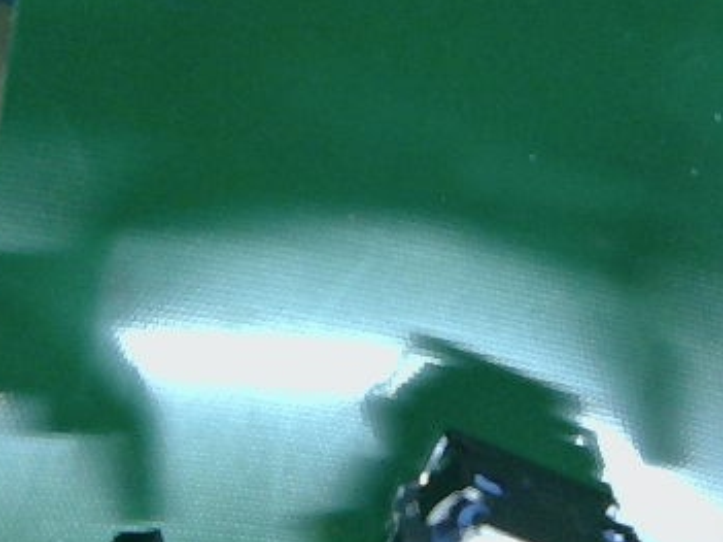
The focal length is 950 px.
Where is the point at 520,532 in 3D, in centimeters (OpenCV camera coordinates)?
(2.2, 3.6, 13.5)

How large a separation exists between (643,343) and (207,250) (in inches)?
2.74

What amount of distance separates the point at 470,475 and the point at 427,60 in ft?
0.20

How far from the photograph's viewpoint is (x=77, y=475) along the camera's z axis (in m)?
0.15

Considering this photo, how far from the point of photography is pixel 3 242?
0.456 ft

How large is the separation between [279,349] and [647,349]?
0.190ft

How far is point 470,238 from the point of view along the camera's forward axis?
14.3 cm

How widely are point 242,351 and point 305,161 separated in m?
0.03

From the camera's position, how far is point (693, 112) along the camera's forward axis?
0.453 ft

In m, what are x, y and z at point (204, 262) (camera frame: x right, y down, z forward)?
(-0.023, -0.001, 0.142)

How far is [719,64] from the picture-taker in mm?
136

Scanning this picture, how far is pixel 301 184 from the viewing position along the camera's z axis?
5.47 inches

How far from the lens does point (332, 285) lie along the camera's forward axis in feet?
0.47

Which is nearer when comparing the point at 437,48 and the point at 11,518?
the point at 437,48

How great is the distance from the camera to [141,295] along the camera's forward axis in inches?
5.64

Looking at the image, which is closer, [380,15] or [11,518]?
[380,15]

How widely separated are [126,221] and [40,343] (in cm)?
2.4

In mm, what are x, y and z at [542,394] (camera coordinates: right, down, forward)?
(29, 20, 153)

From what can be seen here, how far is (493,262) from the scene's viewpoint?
0.14 metres
